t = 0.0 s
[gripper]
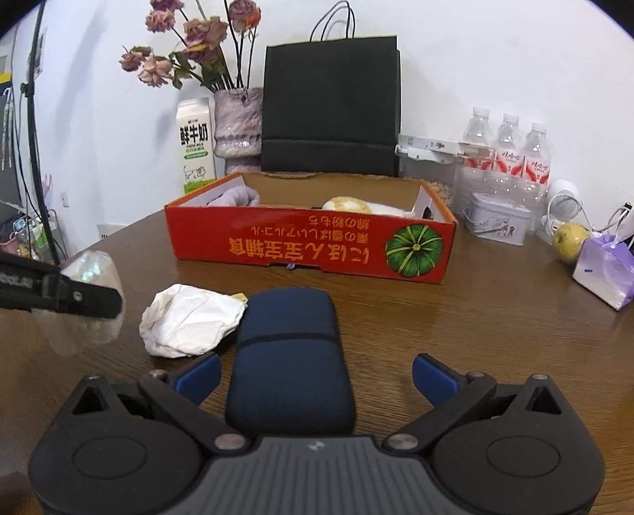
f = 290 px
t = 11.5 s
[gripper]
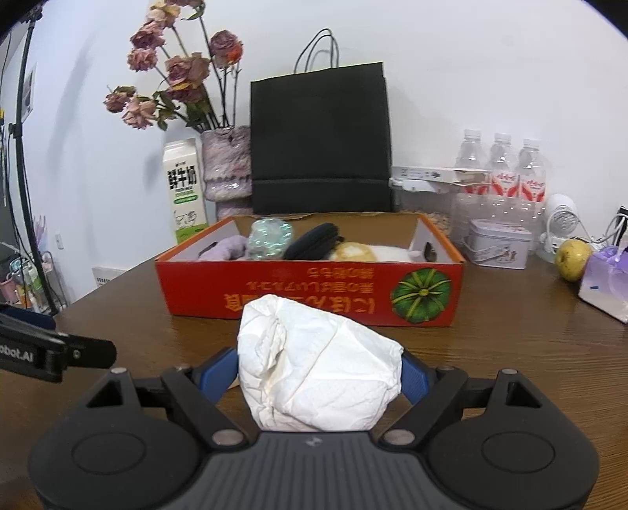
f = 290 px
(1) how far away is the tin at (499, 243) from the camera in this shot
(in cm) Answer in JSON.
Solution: {"result_cm": 39.3}
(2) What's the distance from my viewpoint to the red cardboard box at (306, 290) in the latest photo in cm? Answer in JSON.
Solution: {"result_cm": 27.8}
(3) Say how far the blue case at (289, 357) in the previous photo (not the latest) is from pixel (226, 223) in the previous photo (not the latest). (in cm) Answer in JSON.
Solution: {"result_cm": 19.2}
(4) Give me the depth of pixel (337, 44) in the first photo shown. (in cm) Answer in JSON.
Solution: {"result_cm": 37.8}
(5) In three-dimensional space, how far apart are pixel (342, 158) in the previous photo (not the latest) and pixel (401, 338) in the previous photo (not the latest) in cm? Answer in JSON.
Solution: {"result_cm": 36.4}
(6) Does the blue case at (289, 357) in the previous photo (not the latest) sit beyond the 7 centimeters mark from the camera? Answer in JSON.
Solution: {"result": true}
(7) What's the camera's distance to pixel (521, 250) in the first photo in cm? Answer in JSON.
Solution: {"result_cm": 39.7}
